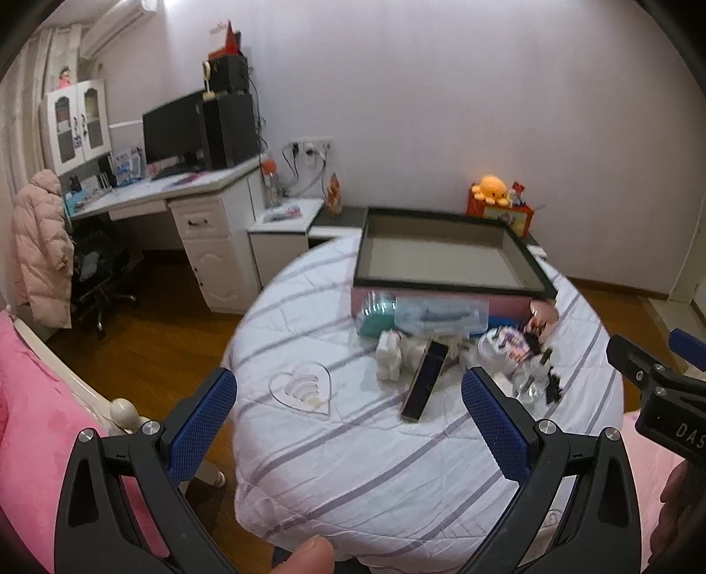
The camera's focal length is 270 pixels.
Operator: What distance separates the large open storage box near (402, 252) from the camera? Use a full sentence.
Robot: Seen from the camera, the large open storage box near (402, 252) lies at a depth of 46.2cm.
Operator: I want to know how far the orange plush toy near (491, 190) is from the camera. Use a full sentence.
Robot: By my estimate, the orange plush toy near (491, 190) is 110.4cm from the camera.
